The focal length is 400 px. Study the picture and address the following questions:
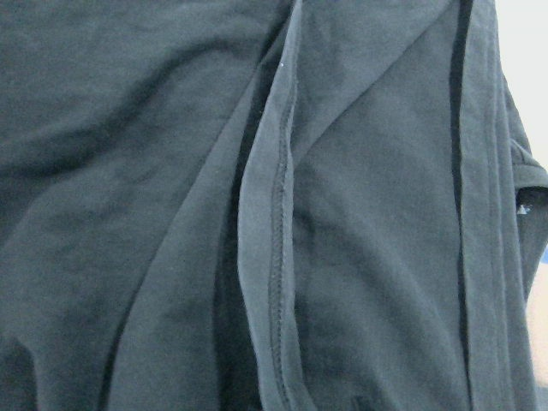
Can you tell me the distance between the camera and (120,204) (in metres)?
0.178

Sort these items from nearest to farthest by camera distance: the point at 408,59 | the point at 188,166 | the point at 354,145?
the point at 188,166 < the point at 354,145 < the point at 408,59

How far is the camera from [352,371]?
0.163 metres

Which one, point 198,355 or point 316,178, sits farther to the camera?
point 316,178

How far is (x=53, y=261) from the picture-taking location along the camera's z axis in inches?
6.51

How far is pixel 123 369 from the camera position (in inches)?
5.98

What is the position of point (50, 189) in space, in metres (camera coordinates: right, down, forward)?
(-0.100, -0.006, 0.176)

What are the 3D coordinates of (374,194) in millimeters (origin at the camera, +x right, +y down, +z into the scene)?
(50, -5, 199)

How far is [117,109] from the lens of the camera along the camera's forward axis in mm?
188

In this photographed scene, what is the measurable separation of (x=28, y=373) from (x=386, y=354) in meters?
0.141

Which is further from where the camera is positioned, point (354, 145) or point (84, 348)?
point (354, 145)

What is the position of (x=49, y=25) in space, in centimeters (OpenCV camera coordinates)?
(-11.4, -9.0, 19.9)

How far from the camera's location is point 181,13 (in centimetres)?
20.1

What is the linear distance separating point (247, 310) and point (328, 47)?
0.487 feet

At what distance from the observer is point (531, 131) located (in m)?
0.251

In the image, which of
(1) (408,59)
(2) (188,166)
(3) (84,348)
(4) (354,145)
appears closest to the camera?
(3) (84,348)

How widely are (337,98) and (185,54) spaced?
8.2cm

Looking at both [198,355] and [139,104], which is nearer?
[198,355]

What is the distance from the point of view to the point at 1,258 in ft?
0.537

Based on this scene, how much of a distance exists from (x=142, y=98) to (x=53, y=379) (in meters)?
0.126

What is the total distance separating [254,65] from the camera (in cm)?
20.7

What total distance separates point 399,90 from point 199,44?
114 millimetres

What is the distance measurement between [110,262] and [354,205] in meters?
0.113
